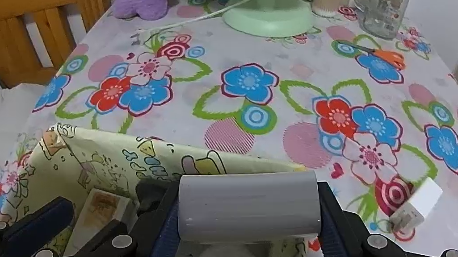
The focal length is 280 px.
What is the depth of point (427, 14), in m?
0.57
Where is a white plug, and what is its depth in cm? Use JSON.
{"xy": [419, 208], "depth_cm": 20.7}
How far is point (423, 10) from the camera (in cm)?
56.8
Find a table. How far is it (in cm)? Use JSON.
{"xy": [296, 89], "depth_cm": 36.3}
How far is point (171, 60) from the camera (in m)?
0.40
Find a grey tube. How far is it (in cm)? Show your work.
Position in the image: (247, 208)
Opposite edges: (178, 210), (319, 206)
Apparent size = sqrt((319 - 178)^2 + (210 - 206)^2) = 141 px
True size: about 5.3 cm
Distance from the camera = focal length * true size / apparent size = 280 * 5.3 / 141 = 10.5 cm
